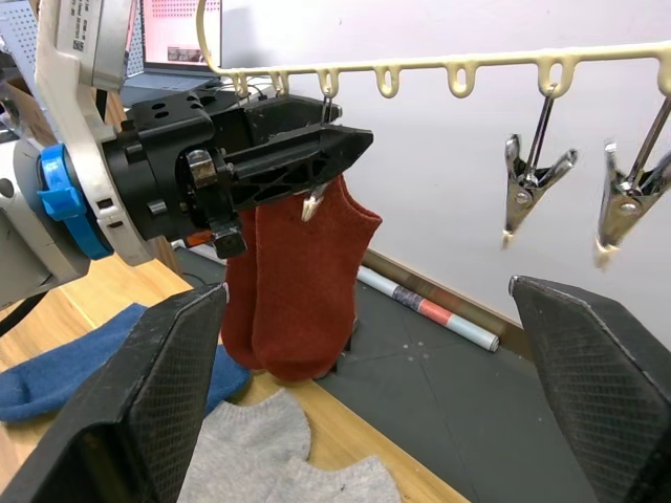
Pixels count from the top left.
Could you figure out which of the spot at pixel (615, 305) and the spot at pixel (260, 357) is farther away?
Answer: spot at pixel (260, 357)
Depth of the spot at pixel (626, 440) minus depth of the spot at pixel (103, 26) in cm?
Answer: -7.7
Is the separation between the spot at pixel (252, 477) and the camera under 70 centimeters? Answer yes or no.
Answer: Yes.
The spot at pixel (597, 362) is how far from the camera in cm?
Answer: 7.2
